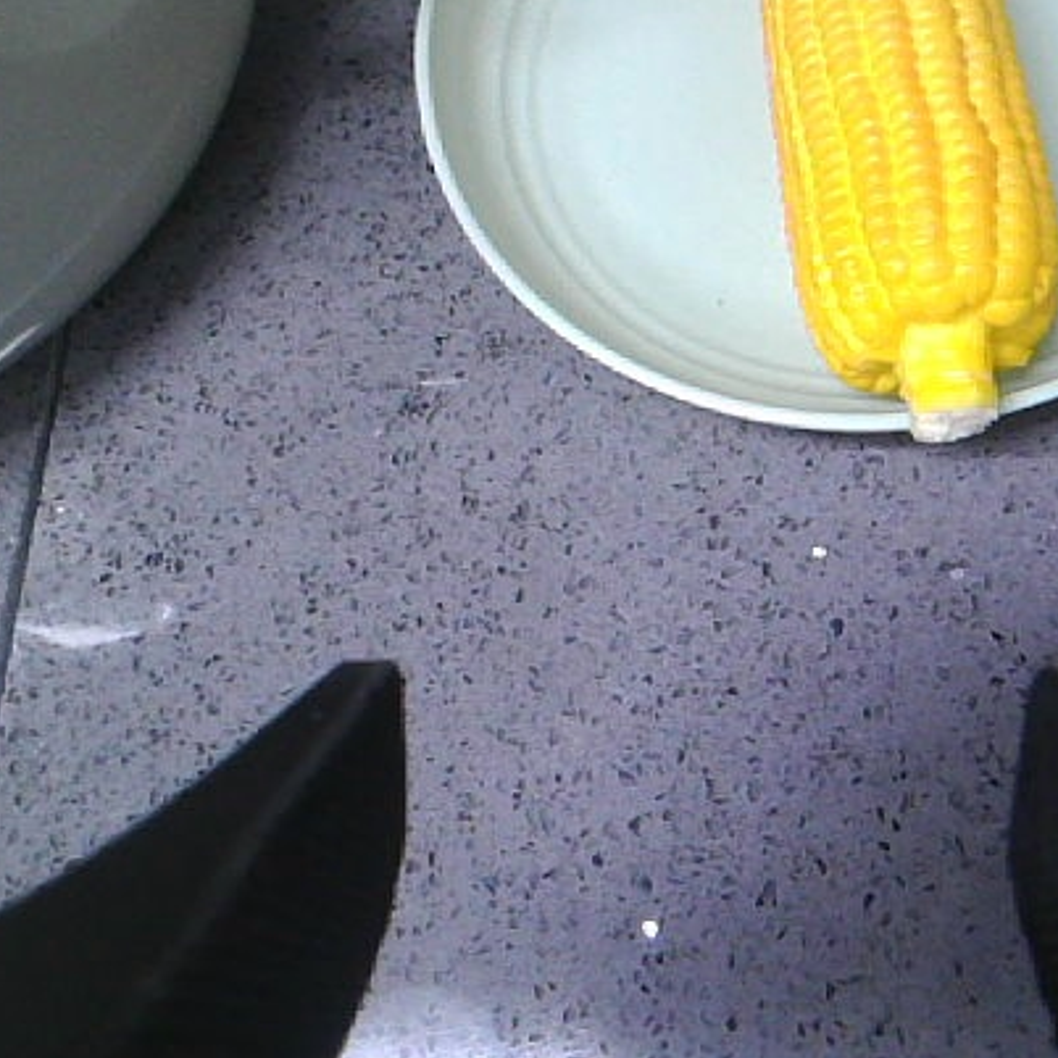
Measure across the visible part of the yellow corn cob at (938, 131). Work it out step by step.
Actual size ≈ 4.7 cm
Opposite edges: (781, 151), (1031, 120)
Size in pixels = √((1031 - 781)² + (151 - 120)²) = 252 px
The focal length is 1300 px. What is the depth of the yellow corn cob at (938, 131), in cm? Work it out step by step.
Depth = focal length · actual size / size in pixels = 1300 · 4.7 / 252 = 24.2 cm
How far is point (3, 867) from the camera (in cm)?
25.3
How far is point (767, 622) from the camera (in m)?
0.253
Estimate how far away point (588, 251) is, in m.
0.276
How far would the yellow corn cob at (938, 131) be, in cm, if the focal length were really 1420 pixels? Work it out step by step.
Depth = focal length · actual size / size in pixels = 1420 · 4.7 / 252 = 26.5 cm
